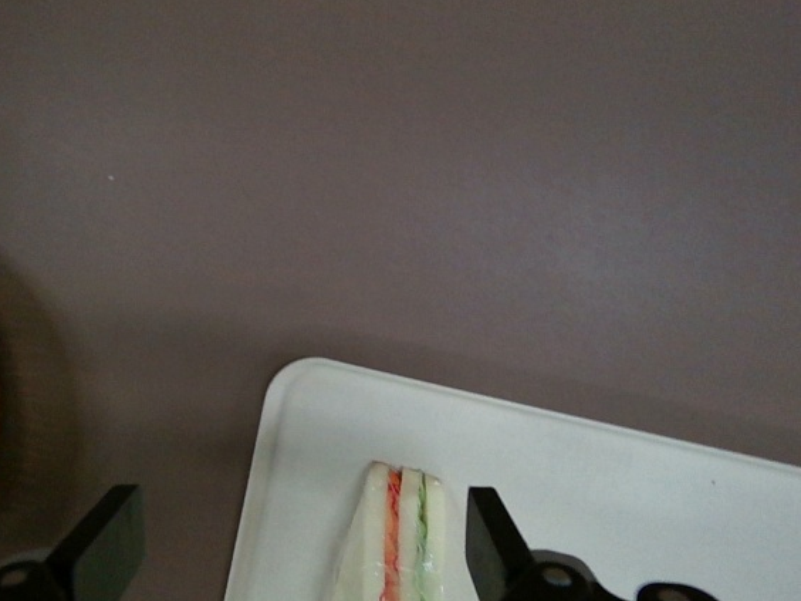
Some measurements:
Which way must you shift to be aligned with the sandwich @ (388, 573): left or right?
Right.
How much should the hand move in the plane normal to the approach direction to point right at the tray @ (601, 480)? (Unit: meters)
0.170m right, then 0.078m down.
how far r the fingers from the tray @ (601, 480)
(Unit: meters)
0.250m.
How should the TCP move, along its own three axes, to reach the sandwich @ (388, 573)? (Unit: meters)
0.038m right, then 0.143m down, then 0.170m forward.
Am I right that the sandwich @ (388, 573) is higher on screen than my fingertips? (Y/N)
N.
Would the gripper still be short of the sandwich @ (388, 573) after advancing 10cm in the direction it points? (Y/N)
Y.
